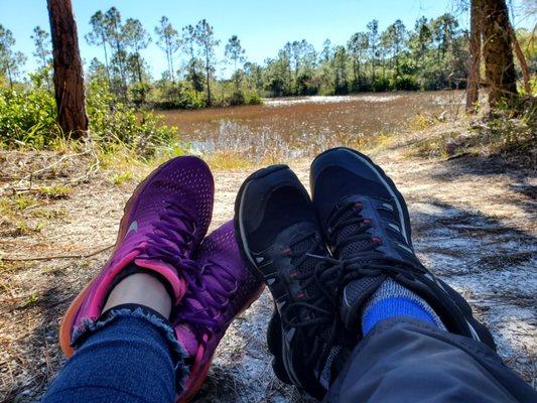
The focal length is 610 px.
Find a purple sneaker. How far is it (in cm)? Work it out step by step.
Location: (150, 239)
Endpoints: (63, 352), (207, 166)
Size in the image = √((207 - 63)² + (352 - 166)²) = 235 px
Actual size ≈ 28.6 cm
Depth = focal length × actual size / size in the image = 610 × 28.6 / 235 = 74.2 cm
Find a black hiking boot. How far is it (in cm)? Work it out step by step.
Location: (291, 276)
Endpoints: (265, 169), (319, 397)
Size in the image = √((319 - 265)² + (397 - 169)²) = 234 px
Actual size ≈ 25.9 cm
Depth = focal length × actual size / size in the image = 610 × 25.9 / 234 = 67.5 cm
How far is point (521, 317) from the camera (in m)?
0.671
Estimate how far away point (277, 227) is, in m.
0.743
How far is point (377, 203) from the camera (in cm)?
78.1
